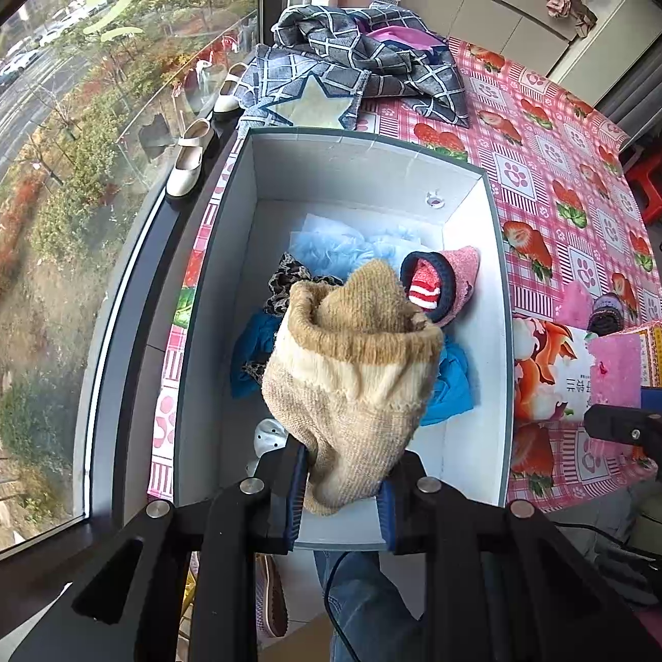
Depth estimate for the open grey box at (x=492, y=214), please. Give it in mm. 212 millimetres.
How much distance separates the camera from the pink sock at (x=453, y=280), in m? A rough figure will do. 0.21 metres from the camera.
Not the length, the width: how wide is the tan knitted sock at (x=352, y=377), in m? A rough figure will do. It's about 0.05 metres across.
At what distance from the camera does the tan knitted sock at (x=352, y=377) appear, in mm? About 76 millimetres.
